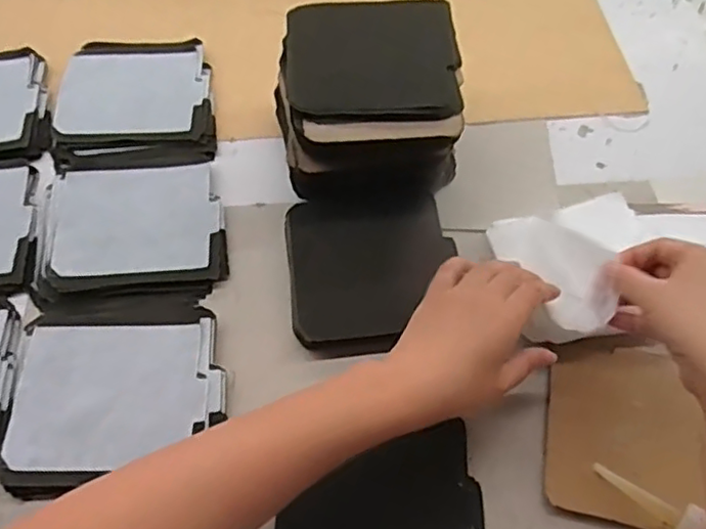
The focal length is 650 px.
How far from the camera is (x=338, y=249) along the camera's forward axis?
1.744 ft

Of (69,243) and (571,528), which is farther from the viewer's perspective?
(69,243)

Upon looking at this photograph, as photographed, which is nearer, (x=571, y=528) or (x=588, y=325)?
(x=571, y=528)

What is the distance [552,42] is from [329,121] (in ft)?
1.041

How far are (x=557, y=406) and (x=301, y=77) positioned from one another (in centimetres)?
32.4

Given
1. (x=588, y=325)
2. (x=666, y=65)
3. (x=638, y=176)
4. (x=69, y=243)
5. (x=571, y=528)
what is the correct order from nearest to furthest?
(x=571, y=528)
(x=588, y=325)
(x=69, y=243)
(x=638, y=176)
(x=666, y=65)

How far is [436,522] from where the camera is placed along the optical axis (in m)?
0.441

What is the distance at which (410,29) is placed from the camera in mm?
542

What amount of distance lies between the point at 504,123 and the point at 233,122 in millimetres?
262

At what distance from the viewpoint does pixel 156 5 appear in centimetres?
68.6

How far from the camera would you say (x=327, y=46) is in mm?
536

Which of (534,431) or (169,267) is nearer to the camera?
(534,431)

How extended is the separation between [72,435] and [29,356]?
7.7 cm

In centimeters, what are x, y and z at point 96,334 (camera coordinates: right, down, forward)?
(-19.4, 5.2, 49.1)

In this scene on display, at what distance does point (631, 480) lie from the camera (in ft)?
1.477

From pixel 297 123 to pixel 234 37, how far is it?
22.3 cm

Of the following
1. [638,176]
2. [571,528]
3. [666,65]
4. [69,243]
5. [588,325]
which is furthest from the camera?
[666,65]

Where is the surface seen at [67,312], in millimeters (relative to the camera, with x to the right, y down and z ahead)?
(-223, 37, 508)

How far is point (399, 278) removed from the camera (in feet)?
1.700

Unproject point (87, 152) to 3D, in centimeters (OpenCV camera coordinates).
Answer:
(-24.1, -10.2, 58.5)

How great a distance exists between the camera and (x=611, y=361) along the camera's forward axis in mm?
502

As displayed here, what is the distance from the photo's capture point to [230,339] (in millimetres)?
503

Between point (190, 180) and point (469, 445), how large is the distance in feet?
1.049
